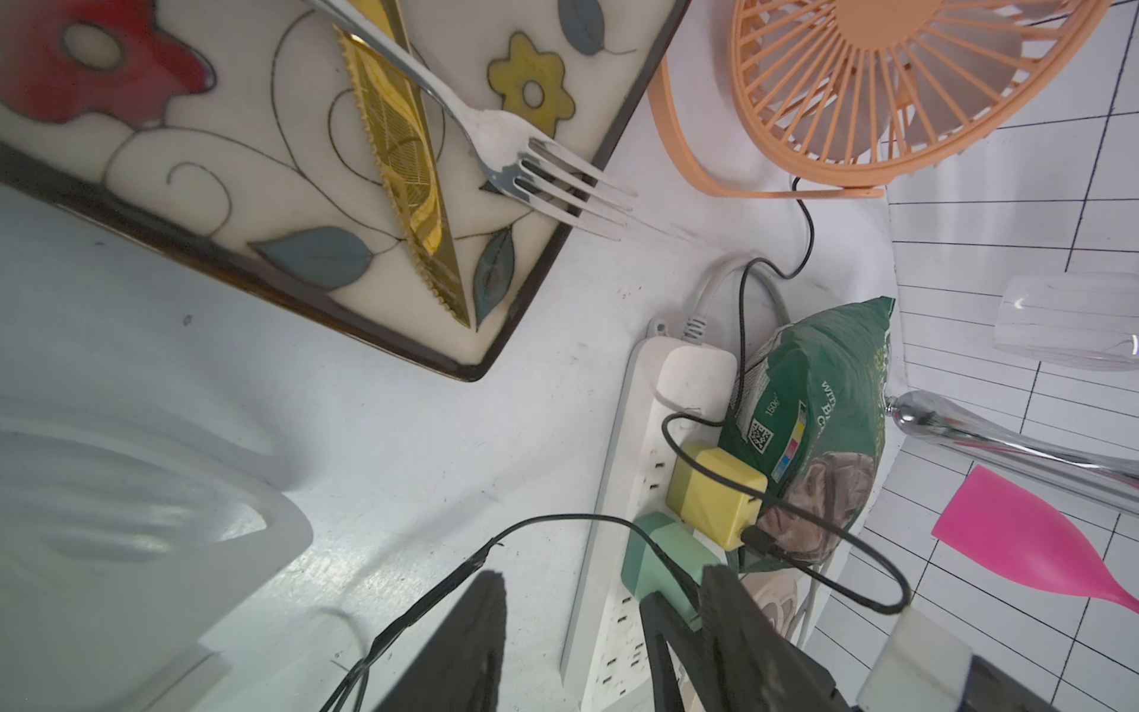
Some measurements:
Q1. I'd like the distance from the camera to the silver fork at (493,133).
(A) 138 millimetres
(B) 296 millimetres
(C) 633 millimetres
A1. (A)

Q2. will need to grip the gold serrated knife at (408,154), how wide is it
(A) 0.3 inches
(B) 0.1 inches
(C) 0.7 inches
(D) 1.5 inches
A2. (C)

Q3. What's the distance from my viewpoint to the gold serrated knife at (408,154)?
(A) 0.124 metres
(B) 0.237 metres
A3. (A)

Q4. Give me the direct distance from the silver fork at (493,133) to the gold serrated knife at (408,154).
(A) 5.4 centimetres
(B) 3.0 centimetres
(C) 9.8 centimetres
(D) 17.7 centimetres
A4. (B)

